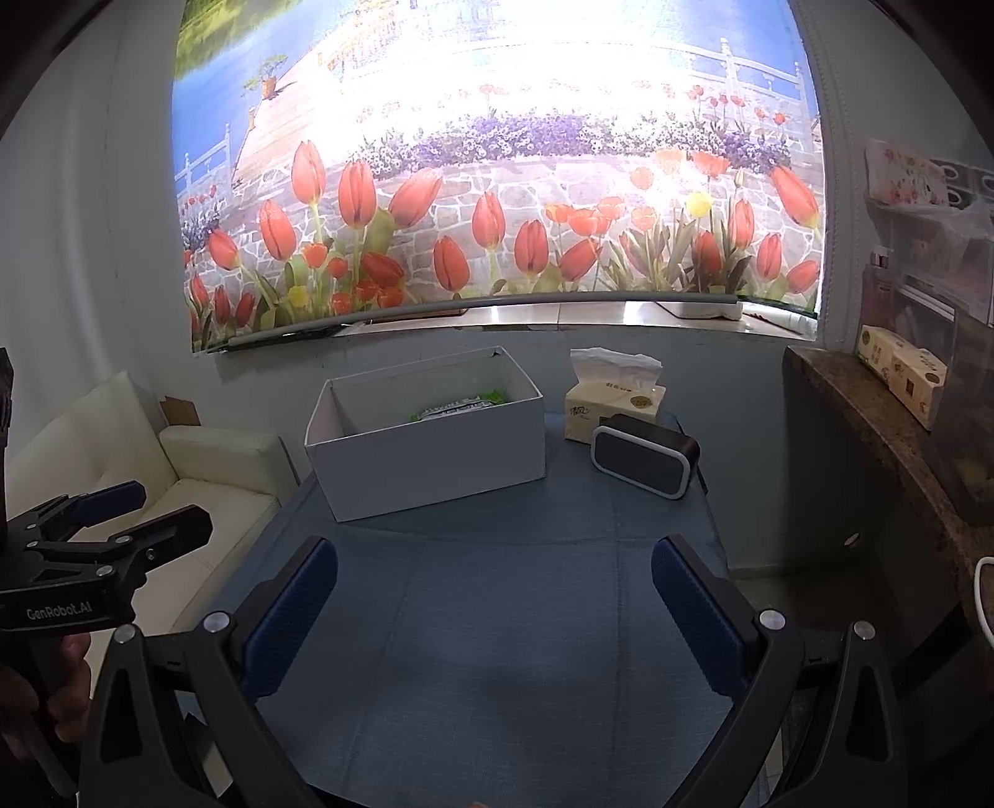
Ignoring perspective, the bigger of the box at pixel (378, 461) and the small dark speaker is the box.
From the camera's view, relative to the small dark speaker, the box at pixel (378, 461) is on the left.
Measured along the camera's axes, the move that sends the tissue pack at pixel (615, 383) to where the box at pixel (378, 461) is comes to 30.8 cm left, 10.3 cm down and 9.1 cm back.
